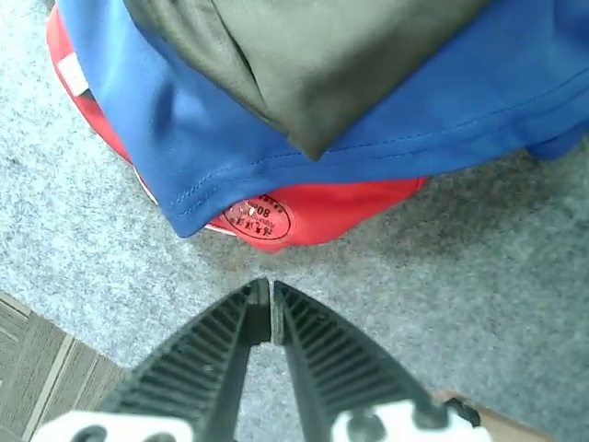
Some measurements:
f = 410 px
Question: Find the difference in distance from the camera, the spot at pixel [488, 354] versus the spot at pixel [392, 93]. Answer in millimetres.
Answer: Around 69 mm, I think.

Question: Which has the larger depth value, the spot at pixel [53, 33] or the spot at pixel [513, 136]?
Answer: The spot at pixel [53, 33] is further.

Question: Give an estimate of the distance between the spot at pixel [491, 272] and the spot at pixel [392, 93]. Answer in millimetres.
Answer: Around 112 mm.

Question: What is the distance between the camera and the spot at pixel [552, 242] in millimetres?
Answer: I'd estimate 192 mm.

Question: Tell me how far into the scene the spot at pixel [75, 270] sits, measured from the camera. Answer in millimetres.
Answer: 248 mm or so.

Question: Give the depth of the spot at pixel [491, 272] relative to the camera. Answer in millimetres.
Answer: Roughly 198 mm from the viewpoint.

